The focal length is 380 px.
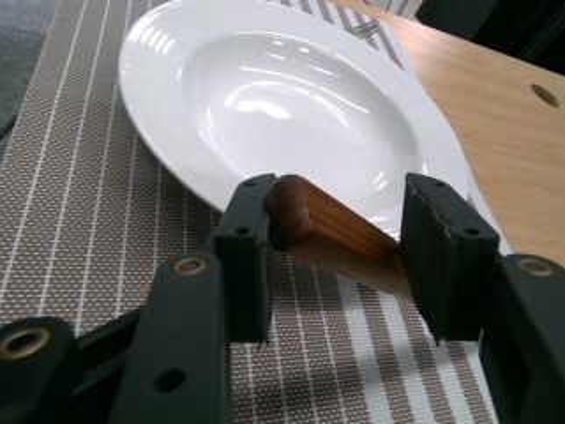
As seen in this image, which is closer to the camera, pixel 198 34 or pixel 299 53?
pixel 198 34

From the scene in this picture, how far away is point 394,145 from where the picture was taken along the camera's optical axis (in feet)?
0.848

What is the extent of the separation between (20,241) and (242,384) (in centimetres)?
10.5

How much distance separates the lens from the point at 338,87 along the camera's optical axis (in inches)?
11.08

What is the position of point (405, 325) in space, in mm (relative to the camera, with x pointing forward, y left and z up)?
(194, -64, -59)

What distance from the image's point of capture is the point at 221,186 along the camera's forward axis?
0.552 feet

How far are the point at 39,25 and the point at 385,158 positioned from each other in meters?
1.383

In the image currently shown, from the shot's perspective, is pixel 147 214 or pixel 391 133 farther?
pixel 391 133

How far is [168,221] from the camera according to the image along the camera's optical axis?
187 mm

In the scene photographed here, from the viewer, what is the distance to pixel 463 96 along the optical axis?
0.384 meters

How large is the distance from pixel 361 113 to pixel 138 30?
151 mm

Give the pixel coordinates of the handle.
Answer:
[336, 232]

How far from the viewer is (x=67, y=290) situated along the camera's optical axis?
155 millimetres

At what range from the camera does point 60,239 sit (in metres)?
0.166

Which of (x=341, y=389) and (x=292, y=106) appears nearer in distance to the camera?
(x=341, y=389)

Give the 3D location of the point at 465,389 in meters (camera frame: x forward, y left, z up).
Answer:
(0.183, -0.091, -0.089)

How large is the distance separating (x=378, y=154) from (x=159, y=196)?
14.6 centimetres

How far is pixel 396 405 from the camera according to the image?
167mm
